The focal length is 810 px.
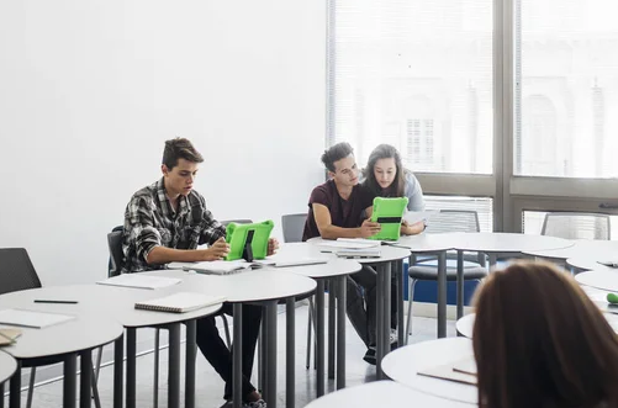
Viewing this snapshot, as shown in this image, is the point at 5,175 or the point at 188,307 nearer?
the point at 188,307

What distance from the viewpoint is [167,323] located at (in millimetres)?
2449

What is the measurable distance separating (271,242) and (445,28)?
3.10 metres

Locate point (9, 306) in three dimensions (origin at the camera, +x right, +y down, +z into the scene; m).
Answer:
(-0.99, 0.34, 2.66)

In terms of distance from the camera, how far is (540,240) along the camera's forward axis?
4.64m

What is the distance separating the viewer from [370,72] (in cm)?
661

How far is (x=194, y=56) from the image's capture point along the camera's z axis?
5.21 meters

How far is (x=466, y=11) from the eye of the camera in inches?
242

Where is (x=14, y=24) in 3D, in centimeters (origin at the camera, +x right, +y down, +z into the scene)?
(-143, -87, 390)

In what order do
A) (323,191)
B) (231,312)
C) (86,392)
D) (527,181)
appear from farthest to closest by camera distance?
1. (527,181)
2. (323,191)
3. (231,312)
4. (86,392)

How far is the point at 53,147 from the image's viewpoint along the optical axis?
416cm

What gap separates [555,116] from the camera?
587cm

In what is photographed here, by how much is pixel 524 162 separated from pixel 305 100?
70.8 inches

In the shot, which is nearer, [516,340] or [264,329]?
[516,340]

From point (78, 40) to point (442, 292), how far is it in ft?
7.94

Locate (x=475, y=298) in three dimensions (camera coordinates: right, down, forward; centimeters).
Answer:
(25, 14, 121)

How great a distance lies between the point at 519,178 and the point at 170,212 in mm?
3089

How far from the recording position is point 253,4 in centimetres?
586

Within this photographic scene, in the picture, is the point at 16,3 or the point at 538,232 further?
the point at 538,232

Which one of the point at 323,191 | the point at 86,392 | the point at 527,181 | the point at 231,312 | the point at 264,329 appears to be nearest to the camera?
the point at 86,392

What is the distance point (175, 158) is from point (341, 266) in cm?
93

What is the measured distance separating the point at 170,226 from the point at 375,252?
39.8 inches

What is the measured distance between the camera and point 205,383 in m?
4.30
